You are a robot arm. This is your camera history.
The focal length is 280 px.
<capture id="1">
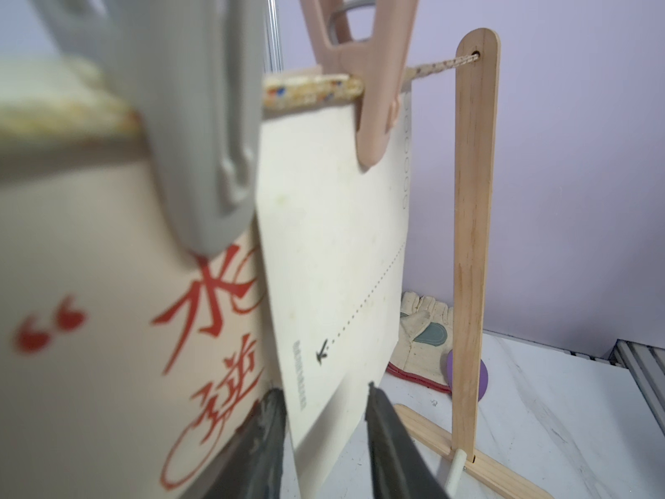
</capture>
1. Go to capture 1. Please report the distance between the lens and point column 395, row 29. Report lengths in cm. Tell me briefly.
It's about 6.2 centimetres away.
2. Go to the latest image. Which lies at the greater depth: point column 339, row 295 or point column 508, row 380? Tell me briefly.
That would be point column 508, row 380.
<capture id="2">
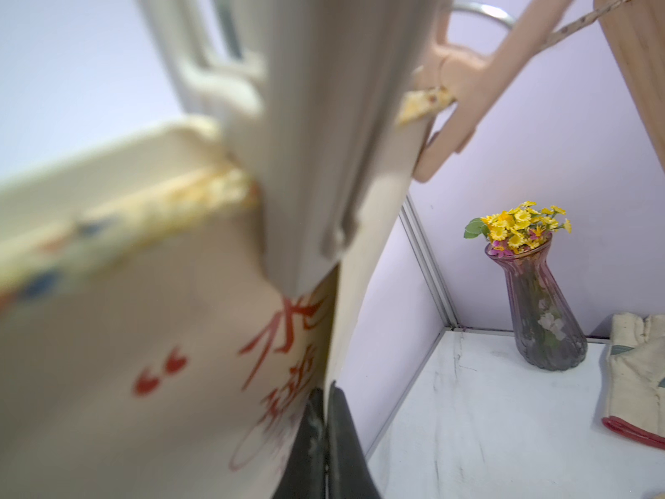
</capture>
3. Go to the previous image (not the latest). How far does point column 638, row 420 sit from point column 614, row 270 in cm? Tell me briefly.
It comes to 22.5 centimetres.
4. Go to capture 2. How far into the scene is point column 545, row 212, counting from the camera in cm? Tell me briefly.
Approximately 44.6 centimetres.
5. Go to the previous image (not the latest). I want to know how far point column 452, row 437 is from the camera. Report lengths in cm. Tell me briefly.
I'd estimate 37.5 centimetres.
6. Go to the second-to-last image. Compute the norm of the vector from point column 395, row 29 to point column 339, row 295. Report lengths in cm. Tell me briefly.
That's roughly 7.2 centimetres.
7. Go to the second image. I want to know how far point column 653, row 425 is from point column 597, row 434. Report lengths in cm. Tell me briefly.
Close to 5.8 centimetres.
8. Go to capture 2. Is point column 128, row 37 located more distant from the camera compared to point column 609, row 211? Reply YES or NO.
NO
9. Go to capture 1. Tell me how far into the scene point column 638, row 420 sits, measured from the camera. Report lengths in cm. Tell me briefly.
Roughly 42.4 centimetres from the viewpoint.
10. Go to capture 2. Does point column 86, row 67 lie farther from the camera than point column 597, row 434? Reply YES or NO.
NO
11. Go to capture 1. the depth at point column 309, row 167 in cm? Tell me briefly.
Maybe 6.7 centimetres.
